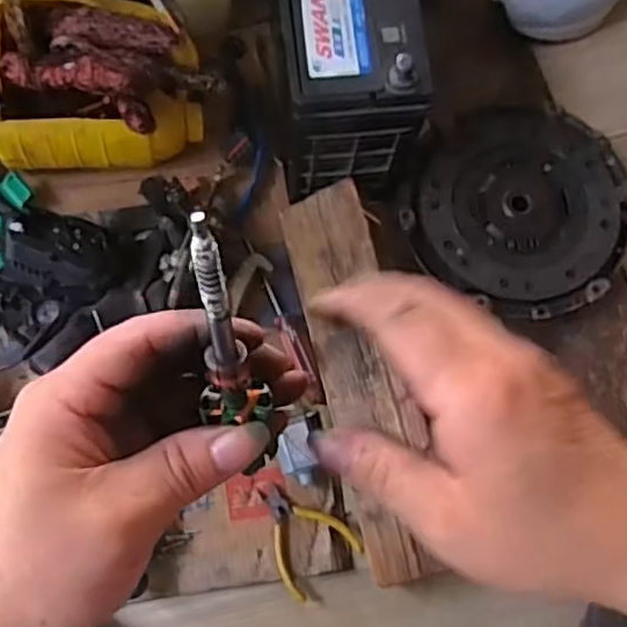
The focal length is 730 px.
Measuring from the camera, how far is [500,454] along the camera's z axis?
23.7 centimetres

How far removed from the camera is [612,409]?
0.799 m

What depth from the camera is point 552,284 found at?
30.92 inches

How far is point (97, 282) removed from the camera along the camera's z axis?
743mm

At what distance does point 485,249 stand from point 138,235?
14.84 inches

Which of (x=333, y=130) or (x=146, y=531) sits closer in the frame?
(x=146, y=531)

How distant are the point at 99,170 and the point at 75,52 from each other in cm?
12.9

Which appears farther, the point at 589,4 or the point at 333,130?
the point at 589,4

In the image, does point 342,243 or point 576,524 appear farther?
point 342,243

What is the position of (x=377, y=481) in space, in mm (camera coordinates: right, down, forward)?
(22, 60, 259)

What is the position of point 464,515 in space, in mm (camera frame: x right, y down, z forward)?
(49, 67, 241)

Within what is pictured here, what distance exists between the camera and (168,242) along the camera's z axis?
77.1cm

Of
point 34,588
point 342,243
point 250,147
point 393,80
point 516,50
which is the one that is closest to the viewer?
point 34,588

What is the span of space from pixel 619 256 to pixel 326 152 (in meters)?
0.343

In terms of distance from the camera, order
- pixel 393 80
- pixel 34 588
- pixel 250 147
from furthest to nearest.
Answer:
pixel 250 147 → pixel 393 80 → pixel 34 588

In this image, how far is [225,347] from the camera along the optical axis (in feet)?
0.774

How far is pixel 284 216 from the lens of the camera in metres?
0.792

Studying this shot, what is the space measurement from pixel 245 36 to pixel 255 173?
7.49 inches

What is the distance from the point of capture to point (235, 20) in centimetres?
90.4

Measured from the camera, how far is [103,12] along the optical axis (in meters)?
0.767

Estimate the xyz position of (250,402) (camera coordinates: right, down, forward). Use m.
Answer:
(-0.023, 0.032, 0.258)

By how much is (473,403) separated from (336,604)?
0.535 meters

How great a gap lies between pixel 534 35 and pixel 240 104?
1.206 feet
